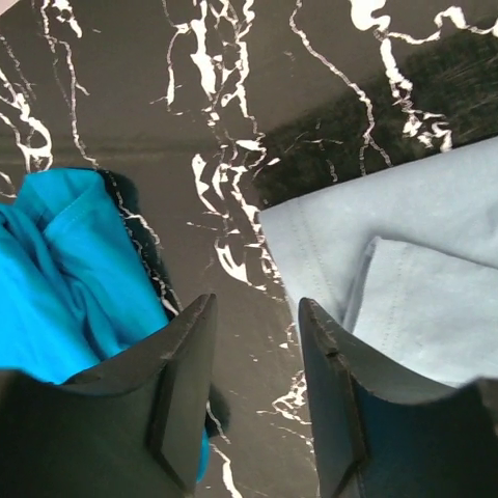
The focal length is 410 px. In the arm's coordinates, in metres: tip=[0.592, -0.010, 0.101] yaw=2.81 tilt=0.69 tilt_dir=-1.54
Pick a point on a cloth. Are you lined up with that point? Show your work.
Cloth: pixel (471, 287)
Going straight down, the gripper lands at: (299, 256)
Offset right in the image ~ 0.090 m
Offset up in the image ~ -0.009 m
Image right, in the arm's axes = (cos(yaw), sin(yaw)) = (cos(2.81), sin(2.81)) = (-0.946, 0.326)
Image up, in the arm's axes = (-sin(yaw), cos(yaw)) = (-0.326, -0.946)
Move = offset right * image right + offset up * image up = 0.090 * (-0.946, 0.326) + (-0.009) * (-0.326, -0.946) = (-0.082, 0.038) m
Target = tip + move = (0.592, -0.010) + (-0.082, 0.038) = (0.510, 0.028) m
Distance to move = sqrt((-0.082)**2 + 0.038**2) = 0.090 m
Lined up (within 0.02 m)? 0.090 >= 0.02, so no
